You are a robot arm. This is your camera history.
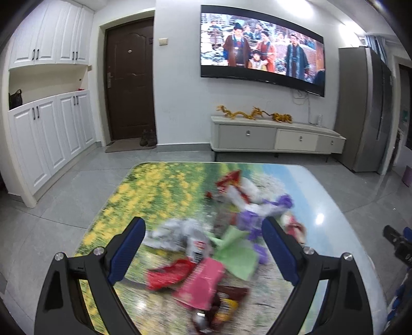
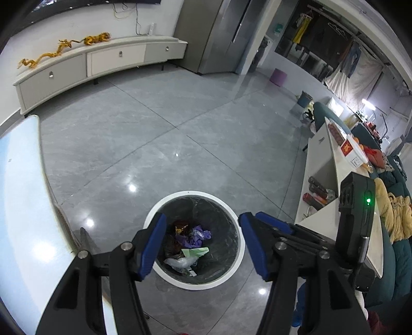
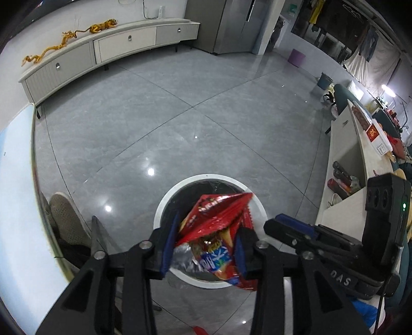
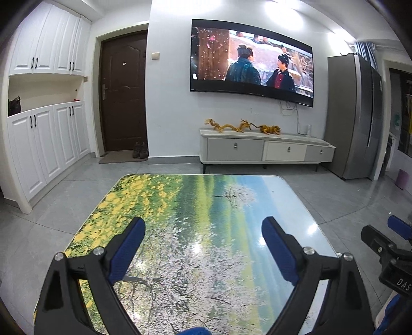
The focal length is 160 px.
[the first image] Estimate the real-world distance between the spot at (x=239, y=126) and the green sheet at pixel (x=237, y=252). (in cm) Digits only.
132
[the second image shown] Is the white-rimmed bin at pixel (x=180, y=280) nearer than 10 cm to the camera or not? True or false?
False.
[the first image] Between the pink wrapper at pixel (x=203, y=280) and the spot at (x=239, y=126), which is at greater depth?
spot at (x=239, y=126)
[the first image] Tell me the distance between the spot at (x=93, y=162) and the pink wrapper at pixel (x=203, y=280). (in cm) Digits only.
200
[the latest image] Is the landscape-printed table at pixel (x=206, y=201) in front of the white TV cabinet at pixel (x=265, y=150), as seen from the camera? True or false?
True.
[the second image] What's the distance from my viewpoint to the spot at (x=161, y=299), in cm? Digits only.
41
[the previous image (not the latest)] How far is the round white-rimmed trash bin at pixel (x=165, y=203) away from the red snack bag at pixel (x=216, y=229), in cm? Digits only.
22
